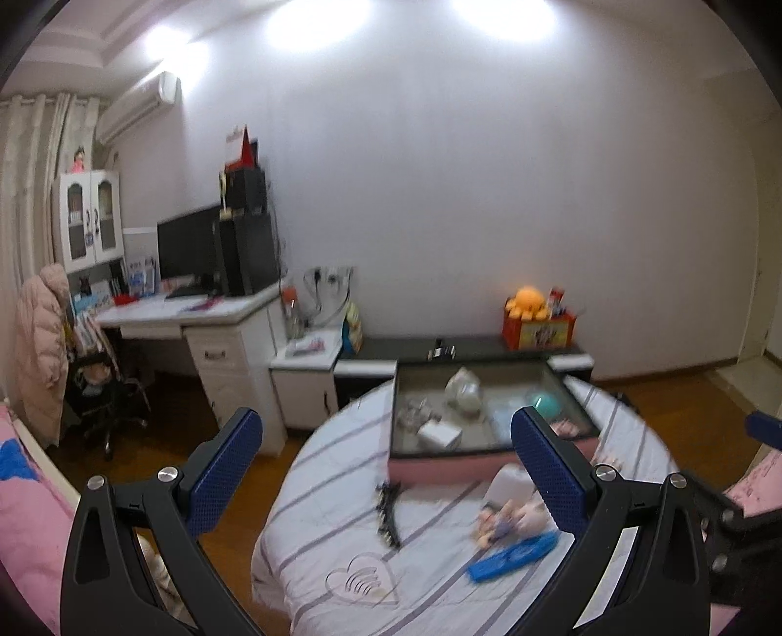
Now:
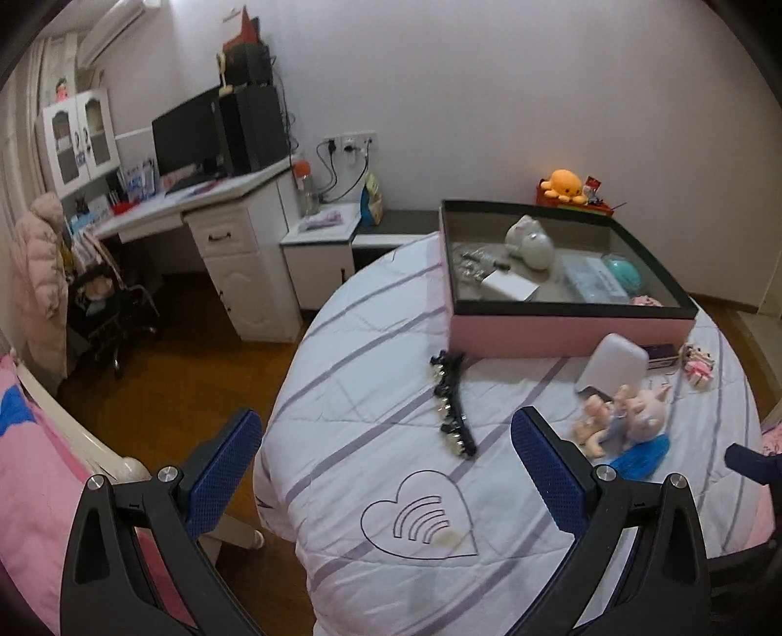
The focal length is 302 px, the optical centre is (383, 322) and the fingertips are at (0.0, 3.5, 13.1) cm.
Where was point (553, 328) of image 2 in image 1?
[462, 465]
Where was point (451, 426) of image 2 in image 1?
[385, 529]
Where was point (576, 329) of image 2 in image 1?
[481, 463]
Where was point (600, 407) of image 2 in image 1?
[489, 516]
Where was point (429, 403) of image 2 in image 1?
[373, 515]
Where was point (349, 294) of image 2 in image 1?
[324, 437]
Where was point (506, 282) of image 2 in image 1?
[436, 430]
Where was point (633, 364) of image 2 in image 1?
[520, 486]
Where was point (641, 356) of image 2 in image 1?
[527, 480]
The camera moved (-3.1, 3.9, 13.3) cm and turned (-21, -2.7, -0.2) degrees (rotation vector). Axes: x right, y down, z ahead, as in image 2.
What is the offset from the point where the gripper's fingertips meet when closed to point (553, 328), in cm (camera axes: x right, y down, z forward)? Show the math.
Match in image 1: (462, 465)
Lens distortion: too large to triangulate
Estimated depth: about 21.9 cm
Right of the camera: about 13.9 cm
Down from the camera: about 0.5 cm
Offset = (right, down, depth) - fingertips = (13.9, 0.5, 21.9) - (0.0, 3.5, 13.1) = (13.9, -3.0, 8.8) cm
Would closing now pinch that exact spot? no
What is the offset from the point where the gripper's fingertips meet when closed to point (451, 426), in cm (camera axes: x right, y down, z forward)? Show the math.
Match in image 1: (385, 529)
Lens distortion: too large to triangulate
Estimated depth: about 19.3 cm
Right of the camera: about 4.6 cm
Down from the camera: about 7.1 cm
Offset = (right, down, depth) - fingertips = (4.6, 7.1, 19.3) - (0.0, 3.5, 13.1) = (4.6, 3.6, 6.2) cm
Would closing now pinch that exact spot? no
